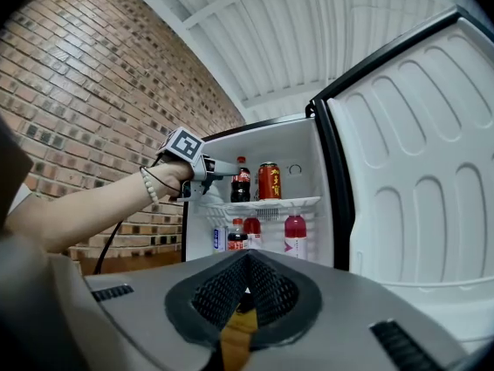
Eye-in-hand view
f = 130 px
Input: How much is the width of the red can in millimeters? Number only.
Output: 62
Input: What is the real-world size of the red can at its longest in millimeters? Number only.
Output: 104
